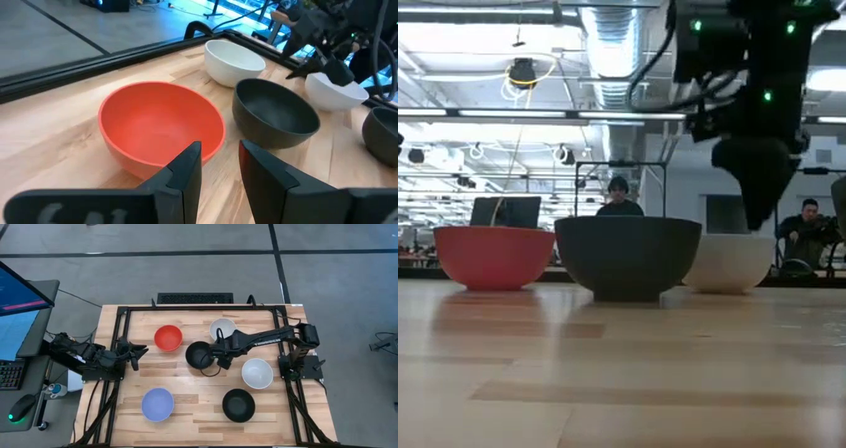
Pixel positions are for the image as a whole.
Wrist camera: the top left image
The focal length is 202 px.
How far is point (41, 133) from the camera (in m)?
0.261
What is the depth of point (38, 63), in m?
1.755
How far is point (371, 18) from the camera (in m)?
0.290
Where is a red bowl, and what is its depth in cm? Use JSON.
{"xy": [159, 127], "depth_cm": 30.6}
